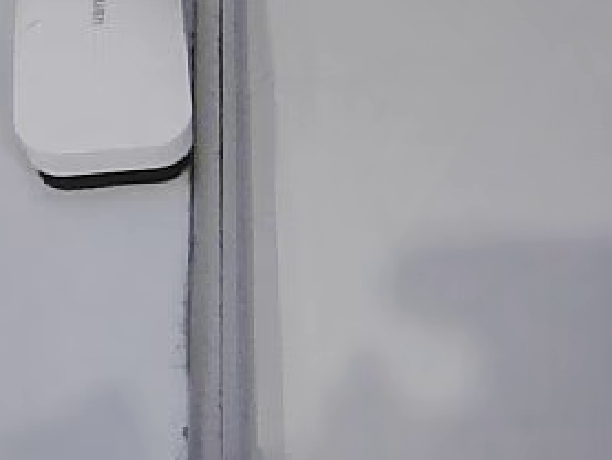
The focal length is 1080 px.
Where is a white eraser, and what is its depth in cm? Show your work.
Location: (100, 21)
Opposite edges: (14, 53), (186, 53)
Size in pixels = 186 − 14 = 172 px
Actual size ≈ 6.4 cm
Distance from the camera = focal length × actual size / size in pixels = 1080 × 6.4 / 172 = 40.2 cm
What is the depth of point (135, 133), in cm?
38.9
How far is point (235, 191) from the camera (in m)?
0.40
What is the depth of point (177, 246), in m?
0.39
